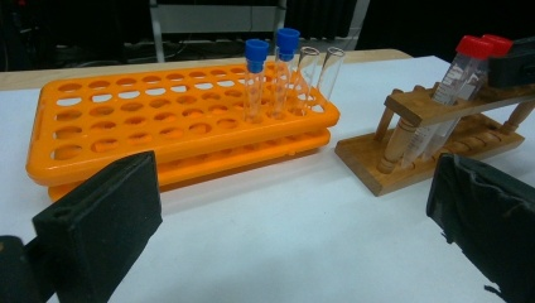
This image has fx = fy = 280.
If this photo were printed and then turned round through a half circle, which side would the red cap at (x=475, y=47) be on, right or left?
1. left
2. right
1

To widen the gap between the red cap at (x=475, y=47) and the blue cap at (x=256, y=47) by nudging only the blue cap at (x=256, y=47), which side of the blue cap at (x=256, y=47) do you touch, right or left, in the camera's view?
1. right
2. left
1

